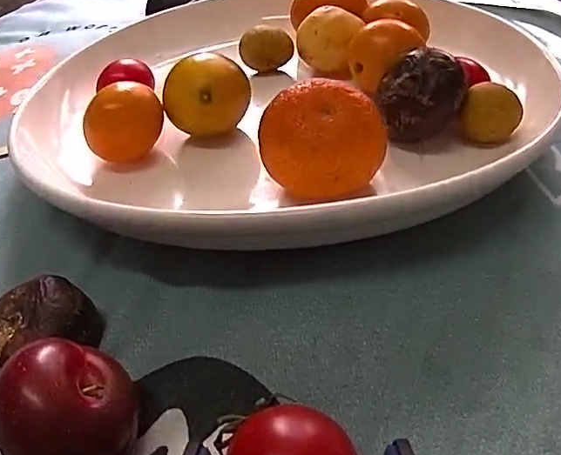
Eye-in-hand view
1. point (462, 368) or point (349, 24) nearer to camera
point (462, 368)
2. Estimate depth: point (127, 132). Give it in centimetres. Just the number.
21.4
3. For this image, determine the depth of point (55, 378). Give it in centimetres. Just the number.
11.5
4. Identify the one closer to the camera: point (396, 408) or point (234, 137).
point (396, 408)
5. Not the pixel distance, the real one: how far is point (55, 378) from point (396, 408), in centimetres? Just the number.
8.6
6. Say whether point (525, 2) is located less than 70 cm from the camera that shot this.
yes
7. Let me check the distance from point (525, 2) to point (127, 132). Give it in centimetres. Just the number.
37.2
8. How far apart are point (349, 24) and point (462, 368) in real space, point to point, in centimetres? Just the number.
18.7
